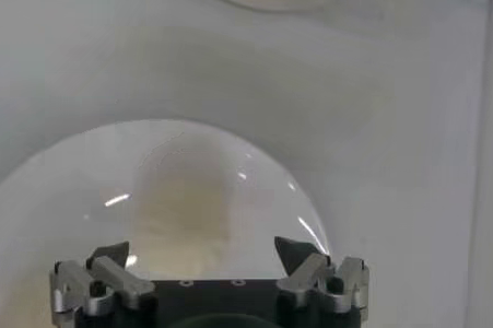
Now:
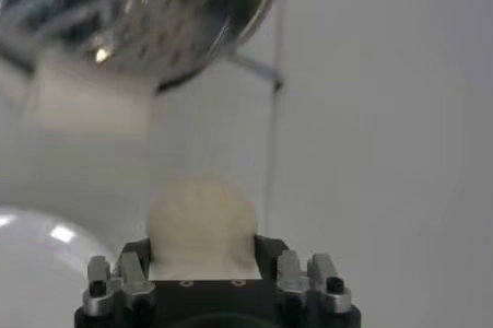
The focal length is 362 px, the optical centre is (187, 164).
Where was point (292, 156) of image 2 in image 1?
out of view
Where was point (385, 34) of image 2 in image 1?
out of view
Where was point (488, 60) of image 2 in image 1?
out of view
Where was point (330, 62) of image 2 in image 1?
out of view
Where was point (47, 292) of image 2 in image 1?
[213, 250]
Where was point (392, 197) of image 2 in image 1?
out of view
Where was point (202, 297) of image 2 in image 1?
on the gripper
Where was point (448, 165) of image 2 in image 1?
out of view
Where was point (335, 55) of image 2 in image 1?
out of view
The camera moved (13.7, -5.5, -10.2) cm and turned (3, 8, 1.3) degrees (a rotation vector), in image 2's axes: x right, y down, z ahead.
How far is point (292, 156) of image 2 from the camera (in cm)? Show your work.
Same point in image 1: out of view, so can't triangulate
Depth by eye ≈ 56.8 cm
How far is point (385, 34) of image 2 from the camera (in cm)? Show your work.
Same point in image 1: out of view, so can't triangulate
Depth by eye ≈ 69.1 cm
